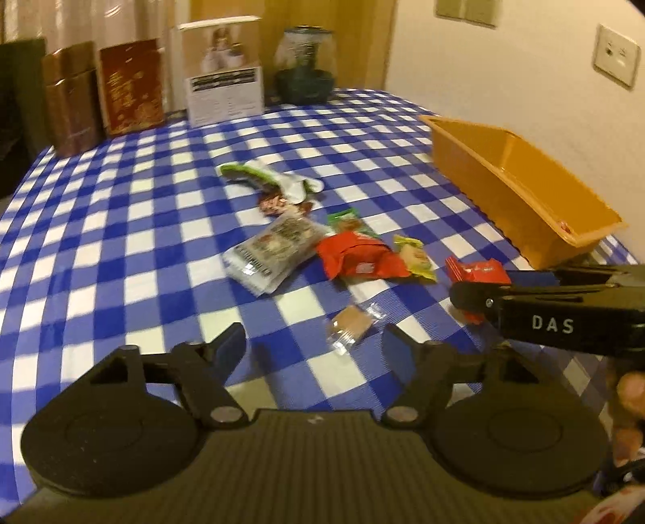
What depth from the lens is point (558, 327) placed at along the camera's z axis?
9.0 cm

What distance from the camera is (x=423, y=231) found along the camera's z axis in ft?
0.900

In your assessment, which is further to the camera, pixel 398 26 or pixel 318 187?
pixel 398 26

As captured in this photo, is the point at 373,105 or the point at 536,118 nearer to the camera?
the point at 536,118

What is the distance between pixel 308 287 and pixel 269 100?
19.31 inches

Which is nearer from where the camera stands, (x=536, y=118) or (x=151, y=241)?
(x=151, y=241)

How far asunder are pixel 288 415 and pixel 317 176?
0.996 feet

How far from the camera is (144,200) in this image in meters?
0.285

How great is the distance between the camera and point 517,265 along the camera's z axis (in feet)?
0.805

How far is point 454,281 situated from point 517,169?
1.141 feet

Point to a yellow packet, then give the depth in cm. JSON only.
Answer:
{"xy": [415, 258], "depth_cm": 22.4}

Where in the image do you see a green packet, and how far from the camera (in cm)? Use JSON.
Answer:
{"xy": [349, 221], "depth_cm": 25.5}

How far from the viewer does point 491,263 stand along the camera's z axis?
0.601 ft

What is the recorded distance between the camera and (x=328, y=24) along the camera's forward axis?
1.781 ft

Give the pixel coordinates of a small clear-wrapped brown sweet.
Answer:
(351, 326)

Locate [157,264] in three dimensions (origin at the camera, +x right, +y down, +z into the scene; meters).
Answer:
(-0.127, 0.008, 0.221)

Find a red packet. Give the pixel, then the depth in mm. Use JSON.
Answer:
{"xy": [357, 256], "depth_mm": 210}

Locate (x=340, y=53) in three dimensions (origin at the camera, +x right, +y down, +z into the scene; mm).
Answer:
(64, -485, 611)

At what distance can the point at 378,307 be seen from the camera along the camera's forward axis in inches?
8.17

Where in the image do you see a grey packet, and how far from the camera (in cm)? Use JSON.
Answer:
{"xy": [274, 250], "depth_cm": 21.6}

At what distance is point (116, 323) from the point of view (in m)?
0.175

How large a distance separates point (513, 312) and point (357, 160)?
11.98 inches
